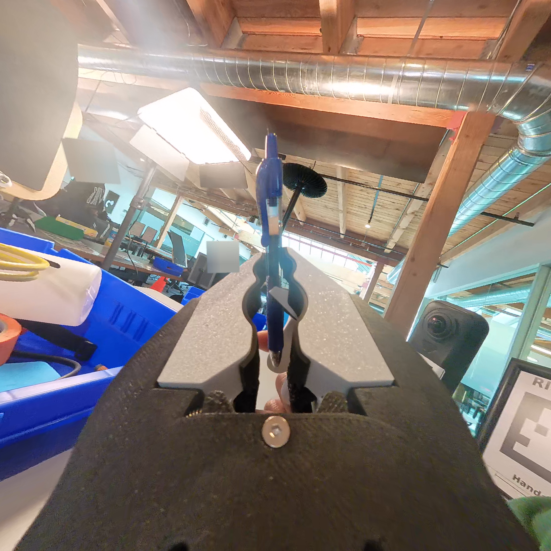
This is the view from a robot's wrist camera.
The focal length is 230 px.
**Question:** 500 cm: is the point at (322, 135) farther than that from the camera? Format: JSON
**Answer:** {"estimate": false}

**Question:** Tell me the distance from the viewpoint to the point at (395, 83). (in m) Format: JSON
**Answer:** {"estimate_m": 1.554}

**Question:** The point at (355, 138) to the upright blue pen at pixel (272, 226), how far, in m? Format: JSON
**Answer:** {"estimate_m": 2.576}

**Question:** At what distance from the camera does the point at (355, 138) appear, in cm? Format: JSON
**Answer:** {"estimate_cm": 221.7}

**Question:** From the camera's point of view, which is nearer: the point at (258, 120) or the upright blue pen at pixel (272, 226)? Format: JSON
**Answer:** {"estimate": "upright blue pen at pixel (272, 226)"}

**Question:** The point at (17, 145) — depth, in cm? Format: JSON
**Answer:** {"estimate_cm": 39.5}

